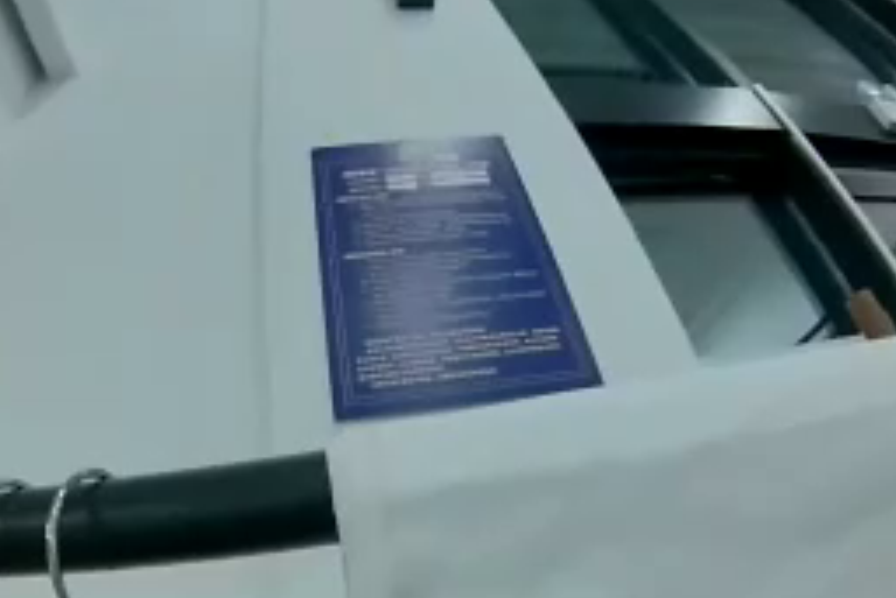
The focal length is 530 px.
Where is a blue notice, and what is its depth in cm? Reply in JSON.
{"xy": [446, 295], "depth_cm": 62.5}
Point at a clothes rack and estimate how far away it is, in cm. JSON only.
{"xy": [257, 505], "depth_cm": 12.5}
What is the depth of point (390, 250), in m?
0.659
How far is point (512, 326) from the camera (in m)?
0.605
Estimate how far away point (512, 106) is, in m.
0.836
